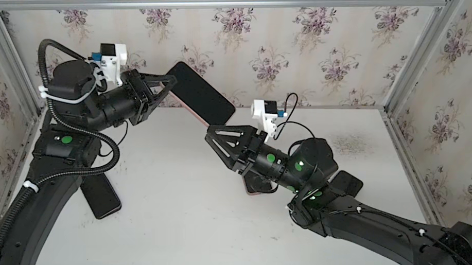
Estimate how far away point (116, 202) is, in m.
0.987
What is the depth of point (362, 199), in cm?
103.1
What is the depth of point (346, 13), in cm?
104.3
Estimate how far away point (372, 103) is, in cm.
128.9
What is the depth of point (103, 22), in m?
1.089
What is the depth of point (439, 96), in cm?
106.7
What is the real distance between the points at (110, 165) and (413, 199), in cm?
87.1
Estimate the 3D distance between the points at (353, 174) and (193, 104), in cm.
60.7
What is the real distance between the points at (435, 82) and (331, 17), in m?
0.355
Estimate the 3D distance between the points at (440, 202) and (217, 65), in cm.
75.9
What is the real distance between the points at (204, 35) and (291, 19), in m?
0.255
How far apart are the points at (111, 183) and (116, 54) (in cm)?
46.4
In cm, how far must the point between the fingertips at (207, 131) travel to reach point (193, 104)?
5.8
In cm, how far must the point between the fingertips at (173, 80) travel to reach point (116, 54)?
11.3
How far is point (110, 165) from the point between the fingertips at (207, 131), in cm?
22.0
